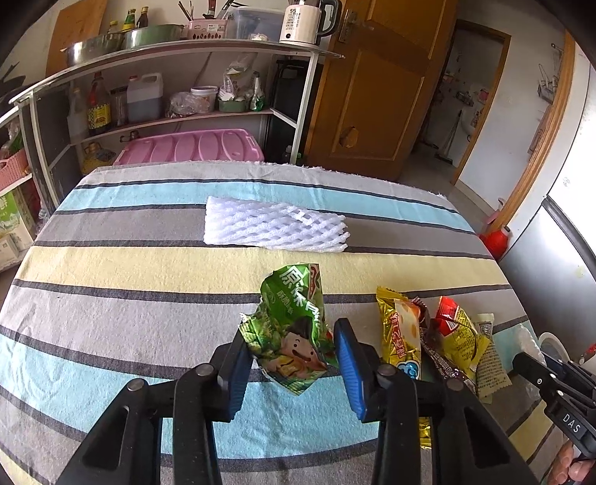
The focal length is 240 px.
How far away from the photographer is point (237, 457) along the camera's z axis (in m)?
0.08

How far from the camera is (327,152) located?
44.95 inches

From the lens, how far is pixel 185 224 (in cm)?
19.2

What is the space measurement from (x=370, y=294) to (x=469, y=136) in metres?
3.76

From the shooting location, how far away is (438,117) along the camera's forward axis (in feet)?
8.17

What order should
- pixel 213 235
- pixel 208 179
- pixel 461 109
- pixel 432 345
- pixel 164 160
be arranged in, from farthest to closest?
pixel 461 109 → pixel 164 160 → pixel 208 179 → pixel 213 235 → pixel 432 345

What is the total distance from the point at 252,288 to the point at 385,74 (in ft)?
4.11

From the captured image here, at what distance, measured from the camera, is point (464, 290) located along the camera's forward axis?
0.20 meters

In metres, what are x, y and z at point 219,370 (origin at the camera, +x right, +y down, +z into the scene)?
(-0.028, 0.045, 0.073)

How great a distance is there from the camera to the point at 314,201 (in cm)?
25.4

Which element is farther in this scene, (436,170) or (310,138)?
(436,170)

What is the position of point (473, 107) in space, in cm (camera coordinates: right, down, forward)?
(254.7, -206.2, 235.4)

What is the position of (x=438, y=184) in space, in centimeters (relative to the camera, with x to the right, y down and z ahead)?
(133.8, -57.5, 194.7)

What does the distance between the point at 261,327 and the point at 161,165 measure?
0.870ft

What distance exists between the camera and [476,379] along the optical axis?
0.411 feet

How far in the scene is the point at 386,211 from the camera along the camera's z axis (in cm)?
27.1

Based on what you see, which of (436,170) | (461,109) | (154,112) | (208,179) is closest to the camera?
(208,179)

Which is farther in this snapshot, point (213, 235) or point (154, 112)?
point (154, 112)

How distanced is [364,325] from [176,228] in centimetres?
17.1

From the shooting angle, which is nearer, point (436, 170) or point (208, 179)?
point (208, 179)

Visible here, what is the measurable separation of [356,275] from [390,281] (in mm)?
32

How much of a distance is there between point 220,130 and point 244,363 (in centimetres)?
103.6

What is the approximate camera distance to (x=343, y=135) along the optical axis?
1.11 meters
